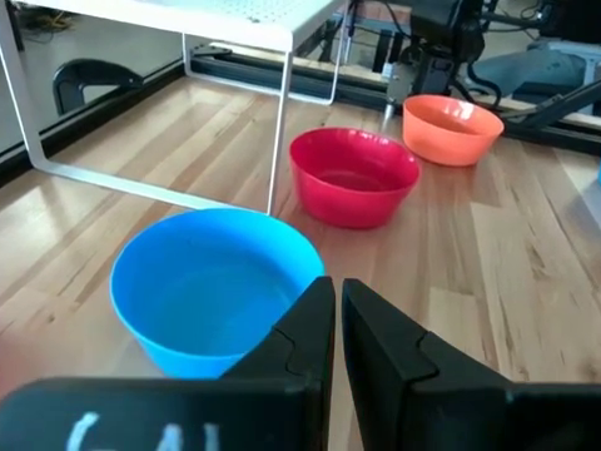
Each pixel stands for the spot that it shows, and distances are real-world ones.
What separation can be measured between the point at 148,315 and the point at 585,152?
0.595m

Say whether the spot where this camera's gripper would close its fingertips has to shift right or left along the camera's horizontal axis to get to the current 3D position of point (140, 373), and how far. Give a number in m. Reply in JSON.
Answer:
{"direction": "left", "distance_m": 0.099}

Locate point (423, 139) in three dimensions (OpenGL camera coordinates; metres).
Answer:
(0.140, 0.097, -0.459)

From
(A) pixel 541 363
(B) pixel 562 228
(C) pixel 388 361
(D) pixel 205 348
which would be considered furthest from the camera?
(B) pixel 562 228

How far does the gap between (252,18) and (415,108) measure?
29.8 cm

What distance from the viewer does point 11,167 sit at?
34.7 cm

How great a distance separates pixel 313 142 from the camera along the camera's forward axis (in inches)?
15.67

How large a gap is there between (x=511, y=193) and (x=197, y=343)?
36.5cm

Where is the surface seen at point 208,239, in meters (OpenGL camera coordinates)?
(-0.062, -0.010, -0.277)

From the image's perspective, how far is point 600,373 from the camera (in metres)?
0.257

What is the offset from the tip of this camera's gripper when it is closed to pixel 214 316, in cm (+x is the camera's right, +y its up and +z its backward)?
(-6.6, -3.7, -14.7)

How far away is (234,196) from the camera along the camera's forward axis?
370 mm

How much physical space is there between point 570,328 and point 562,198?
8.30 inches

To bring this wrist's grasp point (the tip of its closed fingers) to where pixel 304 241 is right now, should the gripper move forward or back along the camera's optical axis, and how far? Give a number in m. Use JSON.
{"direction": "forward", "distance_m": 0.141}

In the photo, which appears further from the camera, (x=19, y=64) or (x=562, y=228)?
(x=562, y=228)

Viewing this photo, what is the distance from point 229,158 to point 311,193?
0.128 m

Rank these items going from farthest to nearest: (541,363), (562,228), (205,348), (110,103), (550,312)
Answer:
1. (110,103)
2. (562,228)
3. (550,312)
4. (541,363)
5. (205,348)

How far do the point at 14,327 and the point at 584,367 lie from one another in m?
0.355

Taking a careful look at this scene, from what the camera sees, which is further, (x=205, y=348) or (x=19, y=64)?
(x=19, y=64)

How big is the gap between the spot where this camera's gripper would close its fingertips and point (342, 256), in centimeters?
21.2

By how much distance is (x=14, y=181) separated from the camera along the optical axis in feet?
1.139

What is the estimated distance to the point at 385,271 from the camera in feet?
1.022

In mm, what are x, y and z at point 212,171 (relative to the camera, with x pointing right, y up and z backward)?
(-86, 53, -400)

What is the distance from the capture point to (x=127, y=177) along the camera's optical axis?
14.67 inches

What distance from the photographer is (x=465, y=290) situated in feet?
1.000

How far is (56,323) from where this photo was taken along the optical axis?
241 mm

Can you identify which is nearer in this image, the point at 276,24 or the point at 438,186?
the point at 276,24
